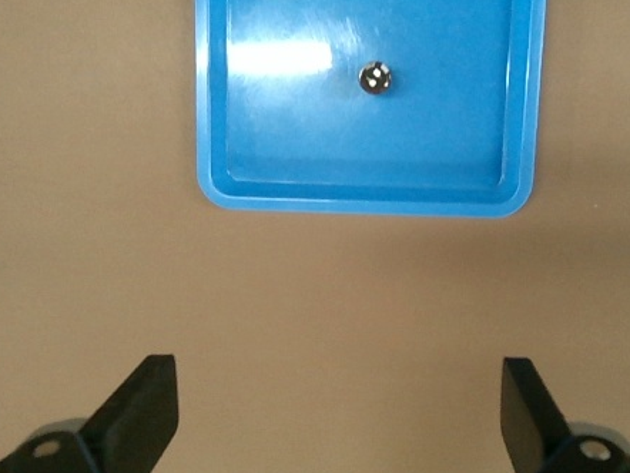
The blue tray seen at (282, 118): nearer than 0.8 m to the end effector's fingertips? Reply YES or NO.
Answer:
YES.
